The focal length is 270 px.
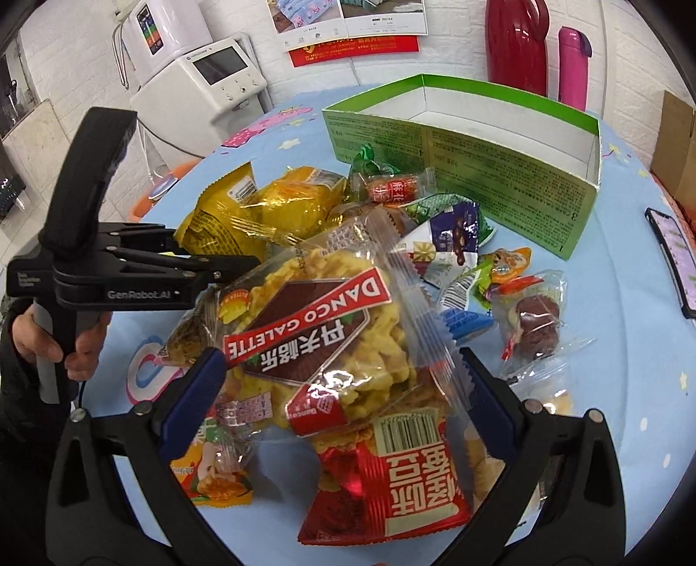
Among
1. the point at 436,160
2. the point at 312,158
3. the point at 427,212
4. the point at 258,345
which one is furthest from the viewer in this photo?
the point at 312,158

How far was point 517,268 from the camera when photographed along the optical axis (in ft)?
0.464

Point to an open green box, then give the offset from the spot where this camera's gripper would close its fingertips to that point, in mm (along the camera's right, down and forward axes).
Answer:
(478, 165), offset (106, -118, 39)

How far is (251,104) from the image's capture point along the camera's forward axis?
2.278 feet

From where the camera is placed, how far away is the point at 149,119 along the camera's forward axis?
648 millimetres

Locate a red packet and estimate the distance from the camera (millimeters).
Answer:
(391, 474), 80 millimeters

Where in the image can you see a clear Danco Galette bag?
(322, 322)

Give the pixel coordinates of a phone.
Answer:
(671, 261)

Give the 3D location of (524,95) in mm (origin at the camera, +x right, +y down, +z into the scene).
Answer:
(244, -231, 223)

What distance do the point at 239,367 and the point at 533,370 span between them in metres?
0.140

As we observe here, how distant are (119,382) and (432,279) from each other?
0.298 meters

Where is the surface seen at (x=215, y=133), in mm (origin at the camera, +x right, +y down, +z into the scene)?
(-342, -397, 628)

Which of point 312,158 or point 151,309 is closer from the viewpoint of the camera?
point 151,309

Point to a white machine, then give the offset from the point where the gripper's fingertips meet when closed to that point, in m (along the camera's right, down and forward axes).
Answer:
[204,87], offset (-0.342, -0.519, 0.378)

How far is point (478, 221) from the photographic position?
0.489ft

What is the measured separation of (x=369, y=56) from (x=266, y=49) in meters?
0.323

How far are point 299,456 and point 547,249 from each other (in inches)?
8.86

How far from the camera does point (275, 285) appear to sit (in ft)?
0.428

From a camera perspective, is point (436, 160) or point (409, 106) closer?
point (436, 160)

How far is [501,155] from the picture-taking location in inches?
5.76

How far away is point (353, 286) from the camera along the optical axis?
0.112m

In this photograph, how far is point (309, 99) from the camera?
1.990ft
